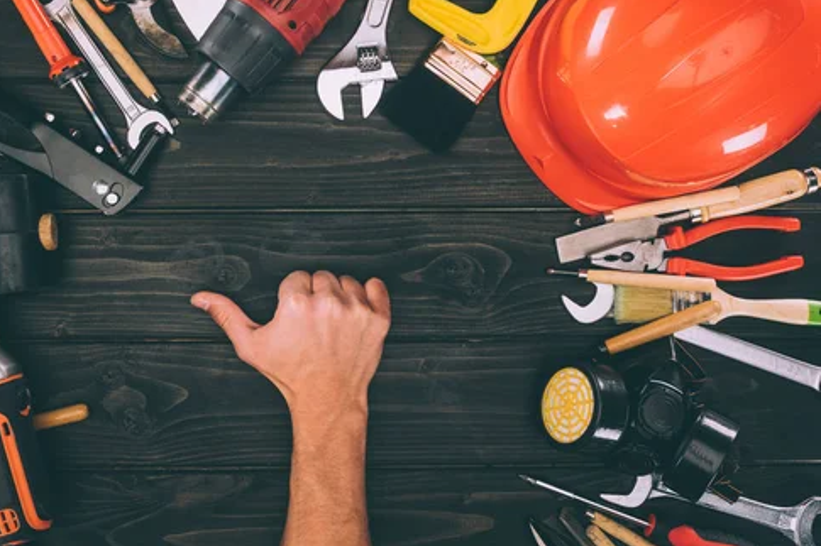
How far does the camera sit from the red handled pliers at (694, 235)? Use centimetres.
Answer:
62.8
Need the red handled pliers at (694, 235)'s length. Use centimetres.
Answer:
17.0
